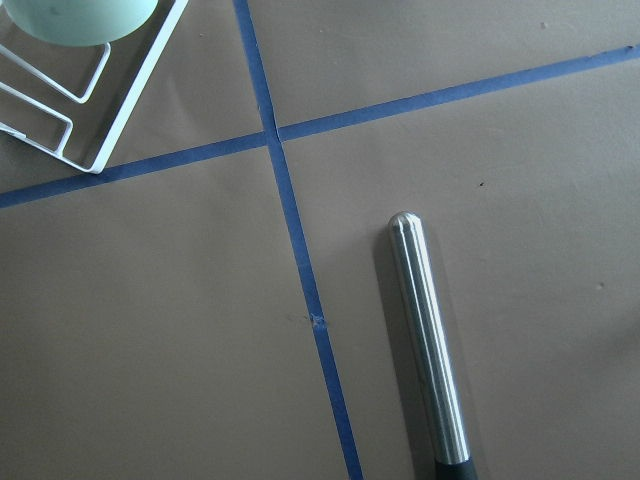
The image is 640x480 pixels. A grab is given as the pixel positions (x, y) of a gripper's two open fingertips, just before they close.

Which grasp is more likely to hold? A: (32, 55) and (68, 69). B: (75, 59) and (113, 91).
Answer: A

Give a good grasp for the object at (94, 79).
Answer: [[14, 50], [85, 82]]

